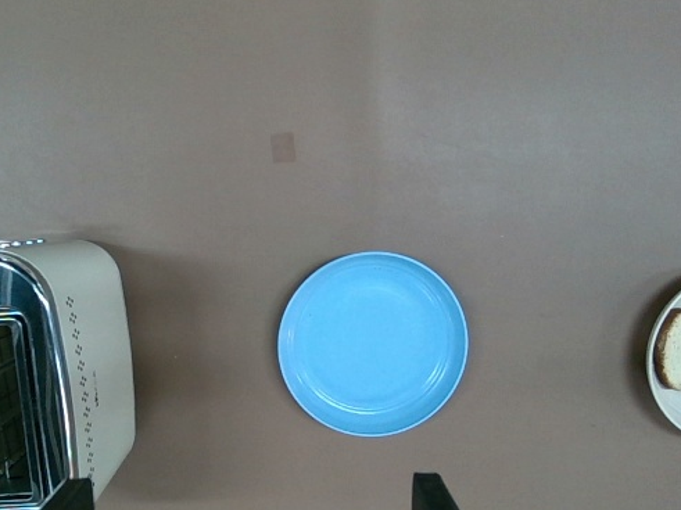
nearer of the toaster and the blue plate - The toaster.
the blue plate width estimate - 199 mm.
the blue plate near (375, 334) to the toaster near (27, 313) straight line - 339 mm.
